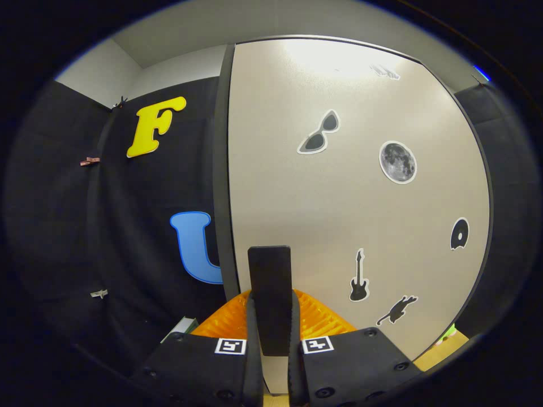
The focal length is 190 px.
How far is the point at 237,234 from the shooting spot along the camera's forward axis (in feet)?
0.524

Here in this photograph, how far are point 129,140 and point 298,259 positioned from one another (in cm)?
75.4

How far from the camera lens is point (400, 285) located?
5.46 inches

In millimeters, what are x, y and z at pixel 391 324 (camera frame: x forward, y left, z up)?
(136, -148, -167)

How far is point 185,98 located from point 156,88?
0.735 ft

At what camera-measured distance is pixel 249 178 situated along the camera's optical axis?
0.532 feet

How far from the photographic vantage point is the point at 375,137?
0.151 metres

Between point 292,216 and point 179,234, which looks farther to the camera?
point 179,234

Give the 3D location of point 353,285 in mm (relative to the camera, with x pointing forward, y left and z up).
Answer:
(144, -79, -88)

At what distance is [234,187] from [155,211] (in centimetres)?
48.7

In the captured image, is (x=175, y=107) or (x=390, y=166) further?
(x=175, y=107)

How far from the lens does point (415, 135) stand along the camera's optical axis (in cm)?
14.4

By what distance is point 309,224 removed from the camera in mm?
153

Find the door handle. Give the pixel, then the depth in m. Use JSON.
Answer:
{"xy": [270, 299], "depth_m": 0.118}

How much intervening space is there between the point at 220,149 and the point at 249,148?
0.098 ft

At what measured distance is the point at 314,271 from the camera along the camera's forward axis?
0.489 feet

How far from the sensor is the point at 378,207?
148 mm
